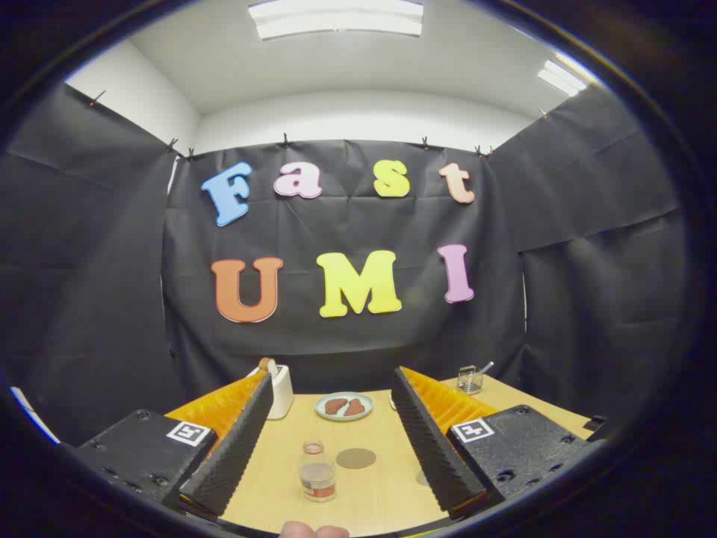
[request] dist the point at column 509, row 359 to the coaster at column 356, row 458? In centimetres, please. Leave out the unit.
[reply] 101.2
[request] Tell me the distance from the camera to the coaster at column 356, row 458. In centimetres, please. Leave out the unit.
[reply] 41.3
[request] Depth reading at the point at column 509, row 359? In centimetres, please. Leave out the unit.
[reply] 102.9
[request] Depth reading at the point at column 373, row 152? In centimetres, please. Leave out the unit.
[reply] 121.8
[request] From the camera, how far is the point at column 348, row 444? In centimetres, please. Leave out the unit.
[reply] 47.9
